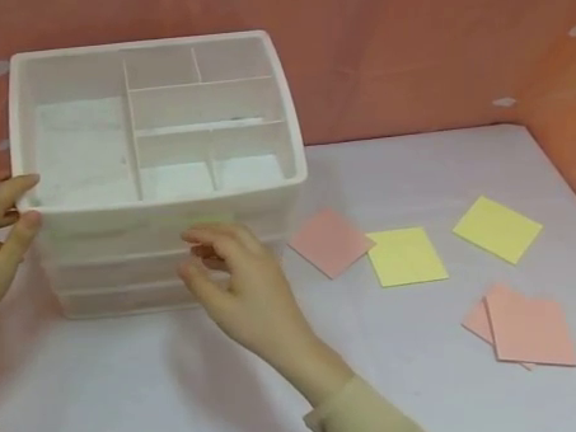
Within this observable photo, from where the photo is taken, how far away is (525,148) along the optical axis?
0.858m

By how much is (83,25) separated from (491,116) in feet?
1.843

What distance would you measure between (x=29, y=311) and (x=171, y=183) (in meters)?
0.243

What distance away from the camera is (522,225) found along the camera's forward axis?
768 millimetres

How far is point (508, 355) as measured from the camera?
67.3 cm

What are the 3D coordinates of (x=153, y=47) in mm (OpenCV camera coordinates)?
(-118, -166, 514)

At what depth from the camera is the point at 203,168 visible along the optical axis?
51.3 cm

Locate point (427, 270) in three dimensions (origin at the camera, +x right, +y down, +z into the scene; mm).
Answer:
(150, 66, 720)

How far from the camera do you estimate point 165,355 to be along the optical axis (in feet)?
2.015

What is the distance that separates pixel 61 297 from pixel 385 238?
1.235 ft

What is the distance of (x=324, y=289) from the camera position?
0.690 metres

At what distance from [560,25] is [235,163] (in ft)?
1.380

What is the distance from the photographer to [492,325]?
688 mm

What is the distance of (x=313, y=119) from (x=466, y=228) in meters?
0.226

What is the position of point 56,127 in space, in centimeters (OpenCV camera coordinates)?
(-21.4, -9.1, 52.7)

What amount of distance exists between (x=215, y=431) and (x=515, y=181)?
1.640 feet

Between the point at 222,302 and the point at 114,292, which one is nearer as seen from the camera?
the point at 222,302

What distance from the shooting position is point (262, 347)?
44.3cm

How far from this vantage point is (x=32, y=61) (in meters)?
0.485
